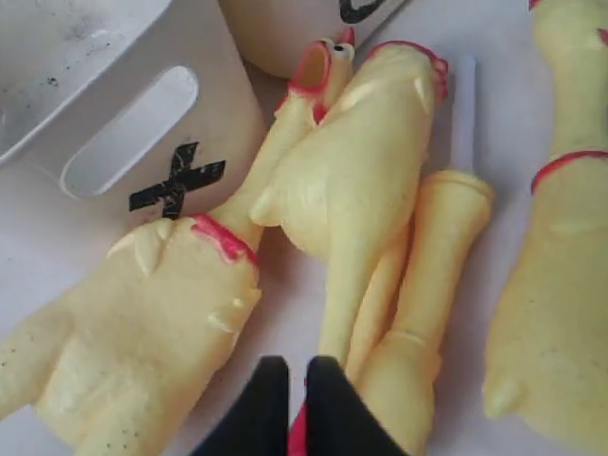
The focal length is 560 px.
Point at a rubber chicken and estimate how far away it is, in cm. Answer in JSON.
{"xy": [111, 362], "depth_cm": 25.3}
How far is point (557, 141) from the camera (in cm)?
27.9
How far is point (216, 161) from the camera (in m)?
0.32
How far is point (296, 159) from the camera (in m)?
0.27
